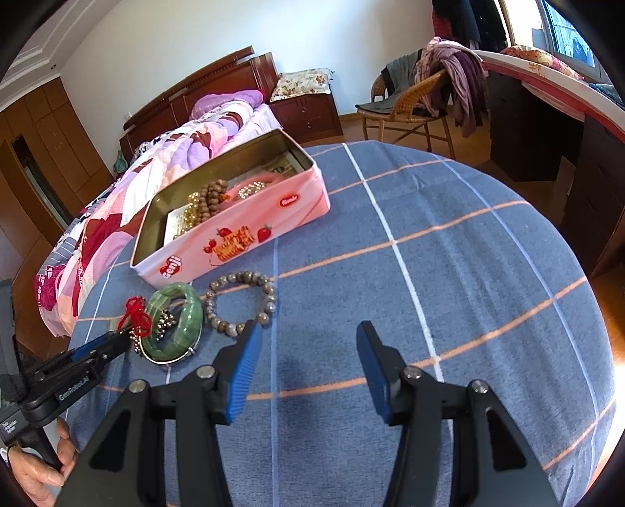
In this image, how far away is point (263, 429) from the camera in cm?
11.0

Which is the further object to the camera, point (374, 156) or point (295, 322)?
point (374, 156)

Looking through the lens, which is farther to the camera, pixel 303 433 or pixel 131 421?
pixel 303 433

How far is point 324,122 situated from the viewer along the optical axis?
1.758m

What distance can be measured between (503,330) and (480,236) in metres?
0.072

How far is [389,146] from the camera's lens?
247mm

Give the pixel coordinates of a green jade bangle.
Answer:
(176,316)

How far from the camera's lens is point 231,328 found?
0.153 m

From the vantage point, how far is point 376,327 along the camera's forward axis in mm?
131

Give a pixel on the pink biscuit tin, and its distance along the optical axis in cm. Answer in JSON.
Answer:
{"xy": [234, 234], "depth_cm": 19.4}

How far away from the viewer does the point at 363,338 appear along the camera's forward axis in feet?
0.347

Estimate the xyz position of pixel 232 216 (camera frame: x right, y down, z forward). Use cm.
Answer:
(-5.8, -4.0, 18.3)

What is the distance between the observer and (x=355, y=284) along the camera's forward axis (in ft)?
0.508

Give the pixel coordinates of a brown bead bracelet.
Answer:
[242,300]

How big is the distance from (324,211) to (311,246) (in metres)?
0.040

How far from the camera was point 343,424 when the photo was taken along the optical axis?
3.97 inches

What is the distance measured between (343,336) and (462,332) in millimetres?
70

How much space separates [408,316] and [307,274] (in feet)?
0.253

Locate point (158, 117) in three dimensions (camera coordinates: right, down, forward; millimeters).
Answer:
(-1553, -1584, 1818)

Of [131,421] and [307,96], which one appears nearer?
[131,421]
